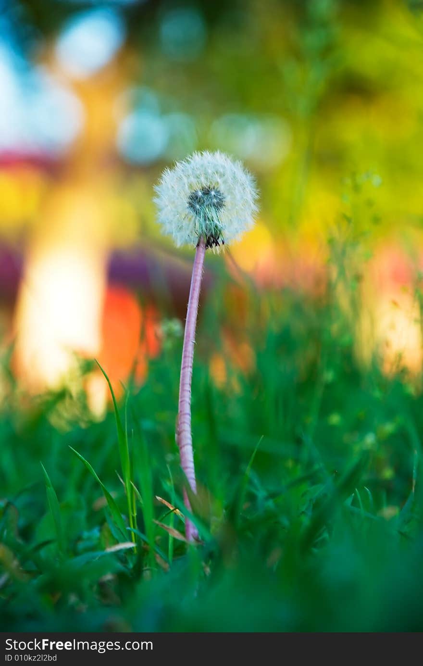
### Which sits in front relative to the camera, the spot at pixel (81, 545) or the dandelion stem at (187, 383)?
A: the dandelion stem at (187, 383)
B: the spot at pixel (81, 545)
A

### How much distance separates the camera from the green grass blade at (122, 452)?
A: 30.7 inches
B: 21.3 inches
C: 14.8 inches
C

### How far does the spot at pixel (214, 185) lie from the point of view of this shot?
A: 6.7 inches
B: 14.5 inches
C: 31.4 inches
B

